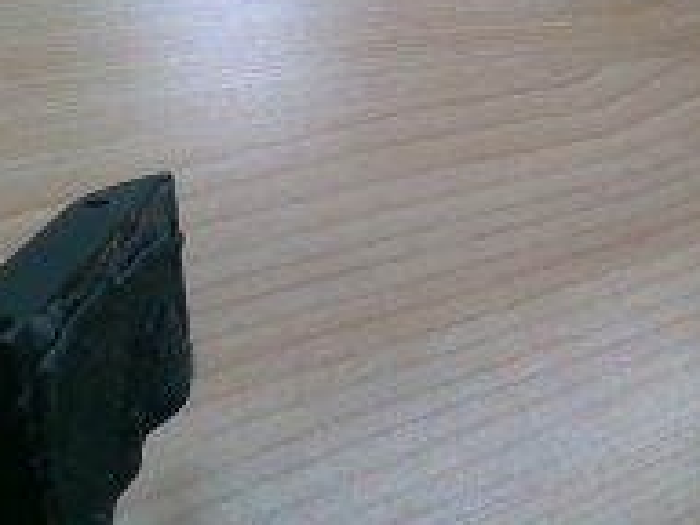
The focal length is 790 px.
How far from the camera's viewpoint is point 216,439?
126 millimetres

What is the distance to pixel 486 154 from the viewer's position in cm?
17.4

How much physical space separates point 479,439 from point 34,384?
0.082 metres

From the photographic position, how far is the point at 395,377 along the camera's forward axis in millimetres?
136

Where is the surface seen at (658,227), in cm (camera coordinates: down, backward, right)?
(-0.7, -16.6, 6.7)

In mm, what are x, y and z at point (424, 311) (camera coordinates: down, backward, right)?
(9, -145, 14)

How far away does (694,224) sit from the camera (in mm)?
167

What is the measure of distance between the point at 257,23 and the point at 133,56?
0.032 metres

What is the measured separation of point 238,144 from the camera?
16.7 cm

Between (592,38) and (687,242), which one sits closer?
(687,242)

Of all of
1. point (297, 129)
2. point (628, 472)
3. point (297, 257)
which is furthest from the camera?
point (297, 129)

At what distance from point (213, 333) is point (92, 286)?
6.4cm

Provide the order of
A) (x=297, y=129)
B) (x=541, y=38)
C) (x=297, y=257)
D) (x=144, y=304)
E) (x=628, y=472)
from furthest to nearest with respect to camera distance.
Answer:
(x=541, y=38) → (x=297, y=129) → (x=297, y=257) → (x=628, y=472) → (x=144, y=304)

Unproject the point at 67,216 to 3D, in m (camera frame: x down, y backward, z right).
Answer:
(-0.005, -0.084, -0.029)

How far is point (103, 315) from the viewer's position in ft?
0.252

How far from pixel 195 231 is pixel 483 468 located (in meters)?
0.068

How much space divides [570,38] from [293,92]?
0.080 meters

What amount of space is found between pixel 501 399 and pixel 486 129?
2.73 inches

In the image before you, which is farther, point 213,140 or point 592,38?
point 592,38

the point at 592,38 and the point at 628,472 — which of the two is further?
the point at 592,38

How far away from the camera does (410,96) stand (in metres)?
0.183

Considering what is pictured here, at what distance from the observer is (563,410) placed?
0.136 meters

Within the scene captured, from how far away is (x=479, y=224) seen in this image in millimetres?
160
